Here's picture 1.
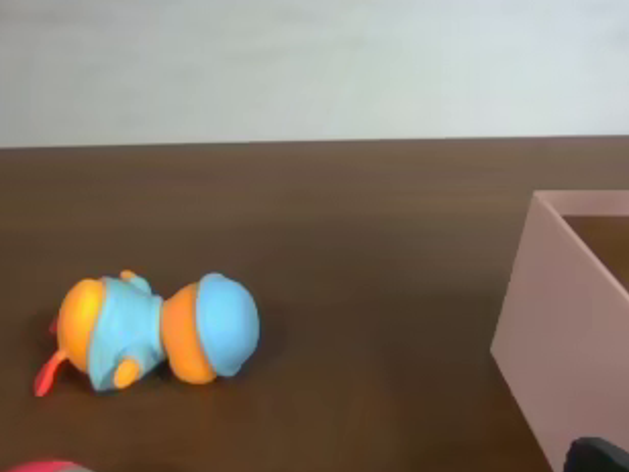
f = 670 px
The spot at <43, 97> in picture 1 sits 0.57 m from the camera.
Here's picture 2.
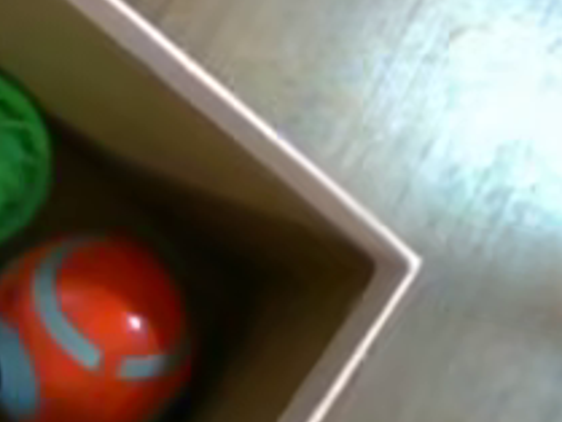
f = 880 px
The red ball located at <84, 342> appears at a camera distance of 0.22 m.
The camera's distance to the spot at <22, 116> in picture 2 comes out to 0.24 m.
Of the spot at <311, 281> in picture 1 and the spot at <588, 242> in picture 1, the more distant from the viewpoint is the spot at <311, 281> in picture 1.
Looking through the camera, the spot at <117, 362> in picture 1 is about 0.32 m away.
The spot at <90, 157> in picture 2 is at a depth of 0.26 m.
